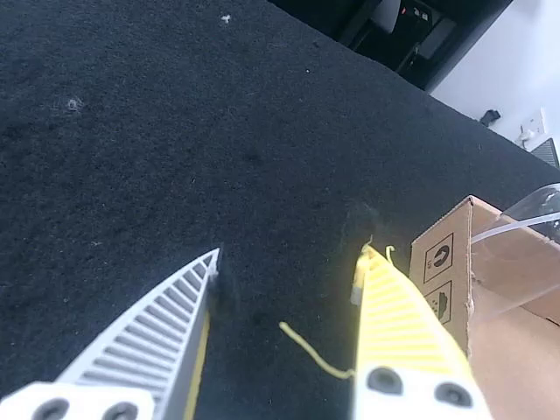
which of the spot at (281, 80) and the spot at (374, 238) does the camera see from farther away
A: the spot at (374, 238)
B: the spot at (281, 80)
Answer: B
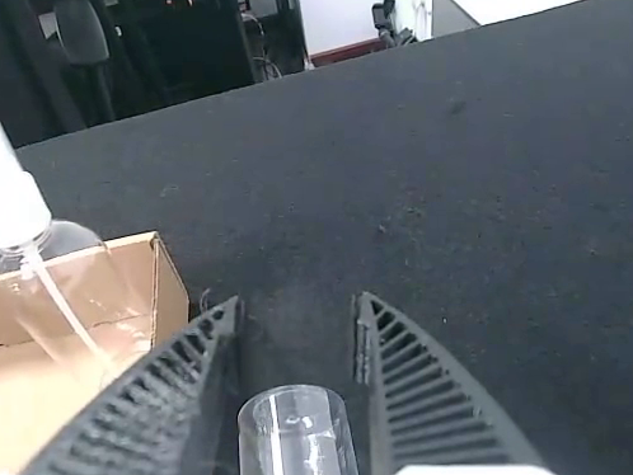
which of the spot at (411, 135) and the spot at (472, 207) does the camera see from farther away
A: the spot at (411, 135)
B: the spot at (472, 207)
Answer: A
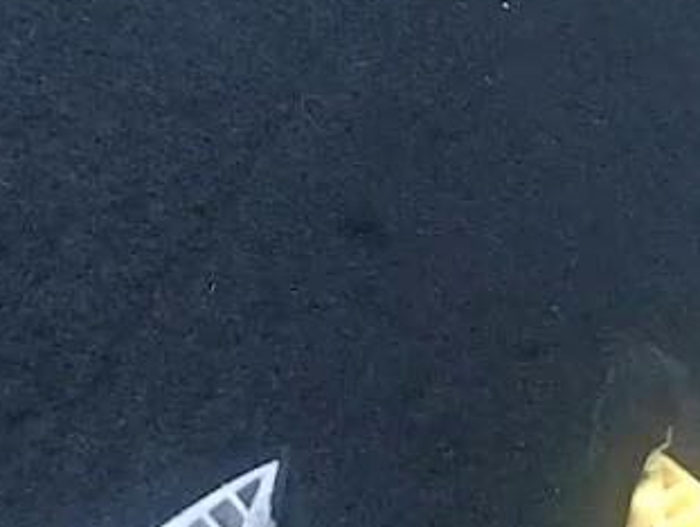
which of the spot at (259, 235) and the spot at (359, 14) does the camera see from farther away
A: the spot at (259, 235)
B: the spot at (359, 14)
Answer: B
